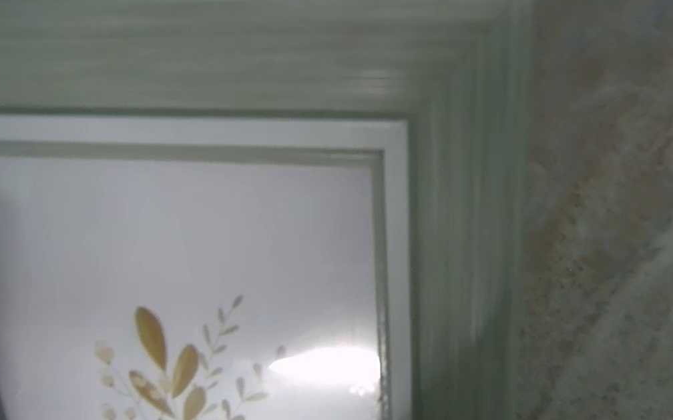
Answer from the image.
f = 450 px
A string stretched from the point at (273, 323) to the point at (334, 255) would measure 19 mm.
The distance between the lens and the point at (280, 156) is 80 mm.
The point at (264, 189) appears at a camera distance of 87 mm.
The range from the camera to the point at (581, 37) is 68 mm.
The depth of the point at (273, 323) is 94 mm.
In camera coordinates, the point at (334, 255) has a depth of 86 mm.
